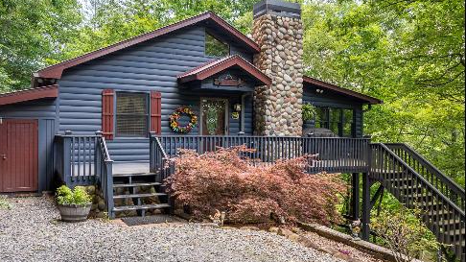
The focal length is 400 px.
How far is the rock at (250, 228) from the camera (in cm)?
697.3
